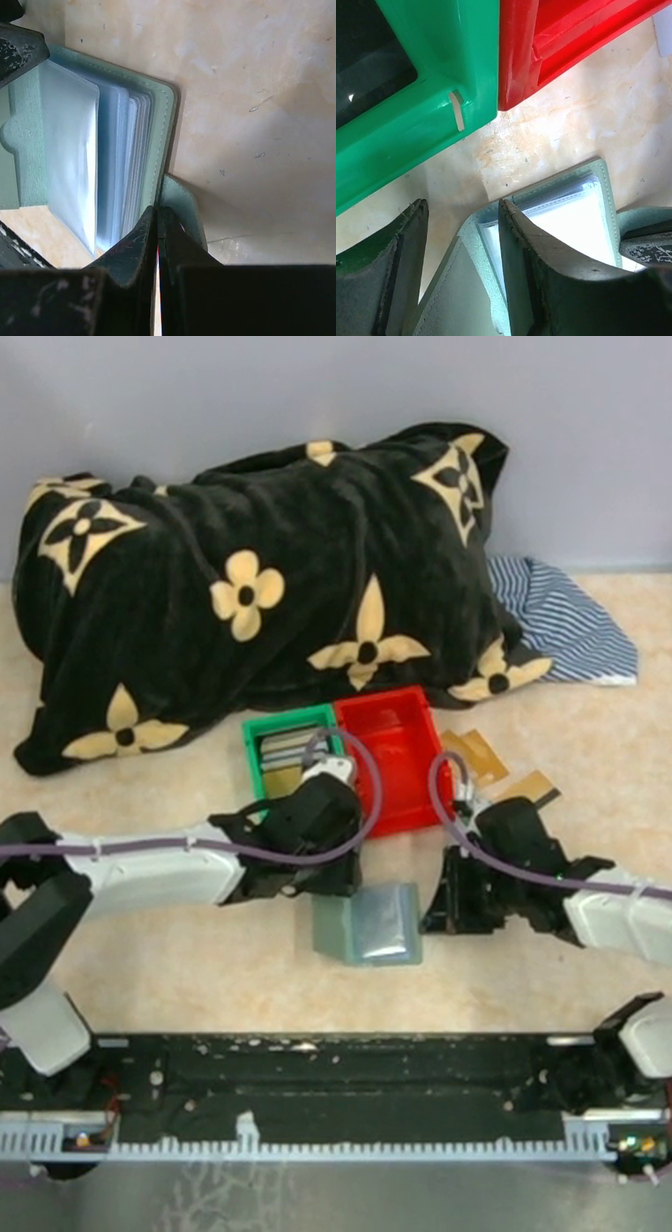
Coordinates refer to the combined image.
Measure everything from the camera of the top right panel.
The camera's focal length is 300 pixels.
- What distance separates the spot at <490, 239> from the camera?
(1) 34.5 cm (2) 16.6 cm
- 2
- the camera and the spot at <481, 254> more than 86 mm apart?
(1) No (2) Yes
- 2
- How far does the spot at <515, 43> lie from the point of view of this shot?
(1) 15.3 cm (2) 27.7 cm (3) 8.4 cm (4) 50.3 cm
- 3
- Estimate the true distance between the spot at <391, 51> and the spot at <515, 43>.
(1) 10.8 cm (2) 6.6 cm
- 2
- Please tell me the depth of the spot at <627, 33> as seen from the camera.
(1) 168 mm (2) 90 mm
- 1
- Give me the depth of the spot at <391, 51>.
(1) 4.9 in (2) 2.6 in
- 1
